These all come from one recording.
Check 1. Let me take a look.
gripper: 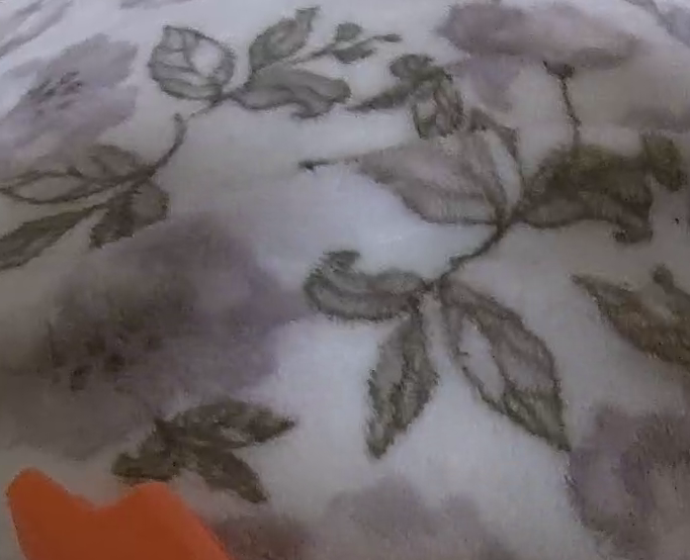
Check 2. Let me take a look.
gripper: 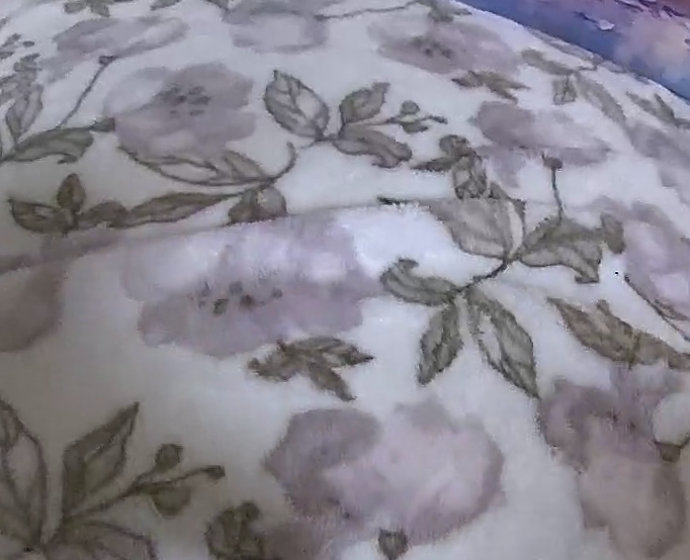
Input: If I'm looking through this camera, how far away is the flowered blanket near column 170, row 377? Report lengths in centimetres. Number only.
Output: 18.1
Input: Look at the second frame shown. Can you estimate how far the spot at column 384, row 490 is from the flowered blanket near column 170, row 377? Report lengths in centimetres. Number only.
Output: 7.3
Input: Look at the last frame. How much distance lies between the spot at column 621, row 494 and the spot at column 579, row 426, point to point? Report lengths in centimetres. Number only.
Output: 2.6
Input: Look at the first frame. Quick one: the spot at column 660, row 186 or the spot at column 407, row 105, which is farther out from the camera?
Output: spot at column 407, row 105
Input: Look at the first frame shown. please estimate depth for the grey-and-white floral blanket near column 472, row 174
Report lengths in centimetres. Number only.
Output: 13.7
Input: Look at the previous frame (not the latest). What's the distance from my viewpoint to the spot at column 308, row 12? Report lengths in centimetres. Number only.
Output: 19.9
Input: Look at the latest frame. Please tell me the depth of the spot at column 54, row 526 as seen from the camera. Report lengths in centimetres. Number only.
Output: 14.9
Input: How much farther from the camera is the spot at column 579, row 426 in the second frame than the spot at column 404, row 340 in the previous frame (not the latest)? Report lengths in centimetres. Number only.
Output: 6.0
